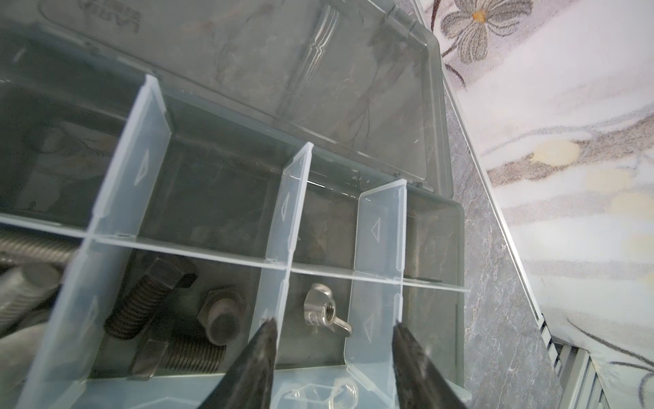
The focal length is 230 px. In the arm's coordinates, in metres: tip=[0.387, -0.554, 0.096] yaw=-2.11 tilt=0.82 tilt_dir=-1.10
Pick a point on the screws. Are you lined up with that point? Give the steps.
Screws: pixel (148, 301)
Spot straight below the gripper: (280, 302)
Gap right in the image ≈ -0.070 m
Gap up in the image ≈ 0.010 m
Image right, in the arm's axes = (cos(yaw), sin(yaw)) = (cos(-2.11), sin(-2.11)) = (-0.513, -0.858)
Image up, in the arm's axes = (-sin(yaw), cos(yaw)) = (0.858, -0.513)
Move = gap right × image right + gap up × image up = -0.070 × (-0.513, -0.858) + 0.010 × (0.858, -0.513) = (0.044, 0.055) m
Goal = tip + move = (0.387, -0.554) + (0.044, 0.055) = (0.431, -0.499) m
Distance to move = √(0.044² + 0.055²) = 0.070 m
Lined up (within 0.02 m)? 0.070 ≥ 0.02, so no
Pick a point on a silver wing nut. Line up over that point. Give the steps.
Silver wing nut: pixel (320, 307)
Spot straight below the gripper: (280, 302)
Gap right in the image ≈ 0.026 m
Gap up in the image ≈ -0.004 m
Image right, in the arm's axes = (cos(yaw), sin(yaw)) = (cos(-2.11), sin(-2.11)) = (-0.513, -0.858)
Image up, in the arm's axes = (-sin(yaw), cos(yaw)) = (0.858, -0.513)
Move = gap right × image right + gap up × image up = 0.026 × (-0.513, -0.858) + (-0.004) × (0.858, -0.513) = (-0.017, -0.020) m
Goal = tip + move = (0.387, -0.554) + (-0.017, -0.020) = (0.370, -0.574) m
Distance to move = √((-0.017)² + (-0.020)²) = 0.026 m
Already lined up (within 0.02 m)? 0.026 ≥ 0.02, so no
